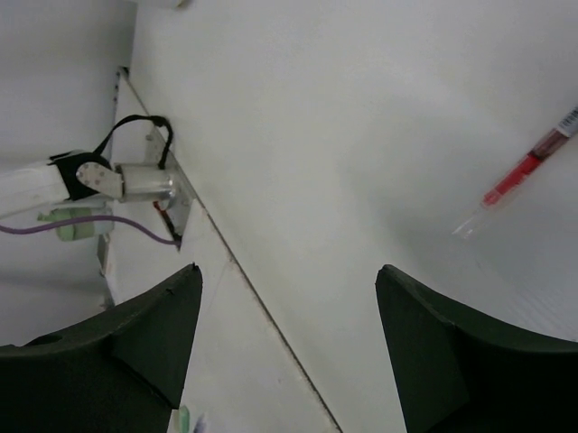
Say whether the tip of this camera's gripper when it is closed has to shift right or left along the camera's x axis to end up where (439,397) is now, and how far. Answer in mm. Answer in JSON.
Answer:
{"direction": "right", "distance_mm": 38}

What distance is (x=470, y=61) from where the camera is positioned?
224mm

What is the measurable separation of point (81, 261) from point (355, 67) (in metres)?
1.108

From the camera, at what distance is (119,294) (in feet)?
3.119

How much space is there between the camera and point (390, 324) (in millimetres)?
129

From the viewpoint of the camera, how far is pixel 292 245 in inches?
15.10

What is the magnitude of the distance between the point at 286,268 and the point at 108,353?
0.324 m

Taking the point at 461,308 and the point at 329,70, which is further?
the point at 329,70

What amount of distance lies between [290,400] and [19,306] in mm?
1086

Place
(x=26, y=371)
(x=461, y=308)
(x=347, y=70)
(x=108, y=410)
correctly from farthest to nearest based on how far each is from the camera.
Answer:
1. (x=347, y=70)
2. (x=461, y=308)
3. (x=108, y=410)
4. (x=26, y=371)

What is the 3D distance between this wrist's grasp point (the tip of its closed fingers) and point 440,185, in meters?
0.152

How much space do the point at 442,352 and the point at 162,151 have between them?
23.48 inches

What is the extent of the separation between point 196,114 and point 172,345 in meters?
0.464

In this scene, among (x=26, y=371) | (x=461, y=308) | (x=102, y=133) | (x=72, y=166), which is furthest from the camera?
(x=102, y=133)

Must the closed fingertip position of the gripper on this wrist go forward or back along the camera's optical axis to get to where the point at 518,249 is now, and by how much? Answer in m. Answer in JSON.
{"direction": "forward", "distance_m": 0.067}

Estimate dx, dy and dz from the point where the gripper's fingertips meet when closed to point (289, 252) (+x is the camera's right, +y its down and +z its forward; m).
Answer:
(-0.004, 0.012, 0.239)

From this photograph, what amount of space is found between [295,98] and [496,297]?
9.76 inches

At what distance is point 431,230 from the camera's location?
25.9cm

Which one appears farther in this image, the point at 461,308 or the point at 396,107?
the point at 396,107

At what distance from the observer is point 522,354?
0.056 metres

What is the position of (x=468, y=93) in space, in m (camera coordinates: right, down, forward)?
(0.112, -0.083, 0.228)

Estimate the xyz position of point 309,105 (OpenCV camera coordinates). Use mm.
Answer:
(13, -111, 340)

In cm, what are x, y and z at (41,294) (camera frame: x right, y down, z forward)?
(-79.6, 23.1, 110.2)

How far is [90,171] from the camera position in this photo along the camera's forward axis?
1.638 ft

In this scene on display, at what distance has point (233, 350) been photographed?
50.2 centimetres

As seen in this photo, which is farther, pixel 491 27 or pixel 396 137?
pixel 396 137

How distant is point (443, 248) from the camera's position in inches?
9.96
